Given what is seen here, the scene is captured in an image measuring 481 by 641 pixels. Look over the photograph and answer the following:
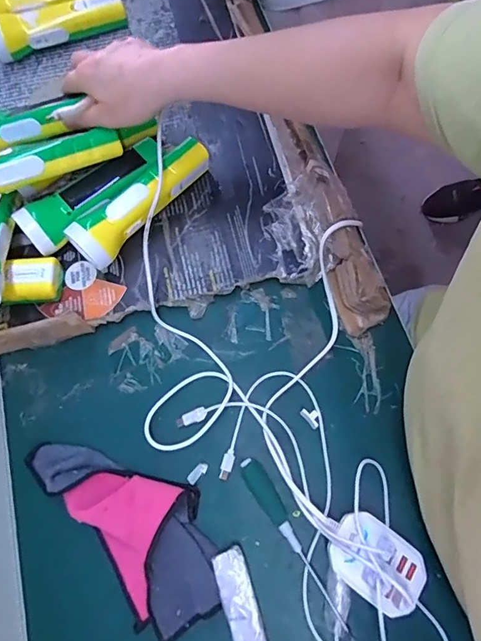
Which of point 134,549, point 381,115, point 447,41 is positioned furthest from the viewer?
point 134,549

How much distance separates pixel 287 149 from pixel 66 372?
1.115ft

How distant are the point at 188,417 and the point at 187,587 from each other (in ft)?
0.44

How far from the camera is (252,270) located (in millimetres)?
465

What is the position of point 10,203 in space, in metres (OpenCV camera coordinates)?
(-0.238, -0.123, 0.467)

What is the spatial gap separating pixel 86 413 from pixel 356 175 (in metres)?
1.07

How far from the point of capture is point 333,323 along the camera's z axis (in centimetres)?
45.5

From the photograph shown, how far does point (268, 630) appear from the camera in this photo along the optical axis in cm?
38.7

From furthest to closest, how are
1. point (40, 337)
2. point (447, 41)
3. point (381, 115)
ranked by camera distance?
point (40, 337)
point (381, 115)
point (447, 41)

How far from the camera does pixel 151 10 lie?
22.76 inches

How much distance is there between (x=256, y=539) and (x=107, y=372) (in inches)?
8.03

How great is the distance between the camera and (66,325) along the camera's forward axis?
423mm

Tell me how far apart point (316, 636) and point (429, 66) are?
17.20 inches

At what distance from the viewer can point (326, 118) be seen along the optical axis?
1.259ft

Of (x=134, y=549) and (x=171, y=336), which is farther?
(x=171, y=336)

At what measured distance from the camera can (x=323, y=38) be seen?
337mm

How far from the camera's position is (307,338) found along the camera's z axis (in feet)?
1.50

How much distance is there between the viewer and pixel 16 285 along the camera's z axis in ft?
1.44

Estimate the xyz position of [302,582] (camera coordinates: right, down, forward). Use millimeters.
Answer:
(52, 216, 398)

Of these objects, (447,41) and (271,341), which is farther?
(271,341)

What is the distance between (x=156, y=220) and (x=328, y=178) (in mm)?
190

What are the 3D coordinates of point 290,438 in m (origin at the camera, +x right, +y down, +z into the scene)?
(0.046, 0.106, 0.425)

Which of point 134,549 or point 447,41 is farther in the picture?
point 134,549
